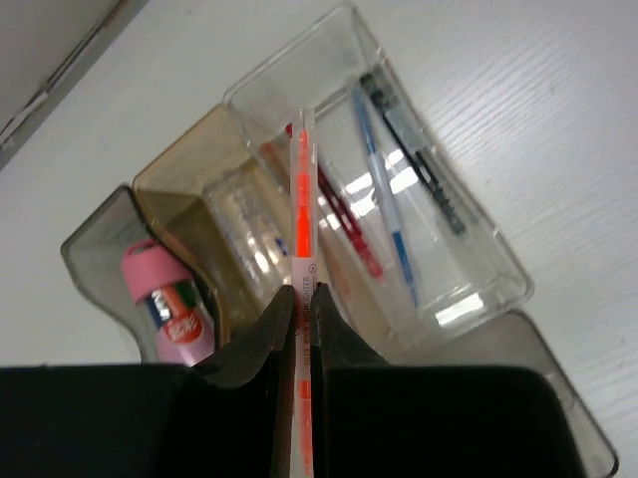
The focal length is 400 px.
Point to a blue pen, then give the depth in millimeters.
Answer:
(384, 199), 244 millimeters

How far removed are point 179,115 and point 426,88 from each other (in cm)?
18.5

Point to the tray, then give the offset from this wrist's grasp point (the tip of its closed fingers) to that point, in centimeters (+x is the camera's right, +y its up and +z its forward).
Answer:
(469, 289), offset (9.2, -0.9, 8.1)

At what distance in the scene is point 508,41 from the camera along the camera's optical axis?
21.9 cm

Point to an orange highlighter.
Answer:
[301, 190]

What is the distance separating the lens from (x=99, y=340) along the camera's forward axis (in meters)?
0.339

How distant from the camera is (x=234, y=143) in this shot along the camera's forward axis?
0.829 feet

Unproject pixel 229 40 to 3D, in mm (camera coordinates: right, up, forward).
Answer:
(-66, 147, 285)

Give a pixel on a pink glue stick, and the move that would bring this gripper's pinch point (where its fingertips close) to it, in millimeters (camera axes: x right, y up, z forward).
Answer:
(164, 300), offset (-98, -19, 110)

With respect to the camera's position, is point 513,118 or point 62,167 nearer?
point 513,118

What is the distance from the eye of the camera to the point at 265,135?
25.0 centimetres

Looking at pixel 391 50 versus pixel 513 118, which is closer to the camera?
pixel 513 118

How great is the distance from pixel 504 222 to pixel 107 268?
25.7cm

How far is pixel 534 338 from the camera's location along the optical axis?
0.218m

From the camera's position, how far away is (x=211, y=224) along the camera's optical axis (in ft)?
0.932

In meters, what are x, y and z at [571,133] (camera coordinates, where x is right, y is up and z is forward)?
(0.135, 0.058, 0.210)

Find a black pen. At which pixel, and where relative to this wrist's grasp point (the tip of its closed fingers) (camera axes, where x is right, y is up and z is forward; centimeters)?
(424, 164), offset (6.6, 6.5, 8.3)

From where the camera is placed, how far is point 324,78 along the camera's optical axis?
0.247 metres

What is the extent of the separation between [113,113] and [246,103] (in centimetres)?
17.5

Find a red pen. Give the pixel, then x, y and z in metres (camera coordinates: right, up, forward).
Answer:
[346, 221], at (0.016, 0.013, 0.252)

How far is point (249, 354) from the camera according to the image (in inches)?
3.24

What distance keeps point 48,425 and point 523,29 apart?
0.869 ft

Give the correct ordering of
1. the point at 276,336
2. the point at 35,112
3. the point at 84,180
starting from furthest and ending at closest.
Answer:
the point at 35,112
the point at 84,180
the point at 276,336
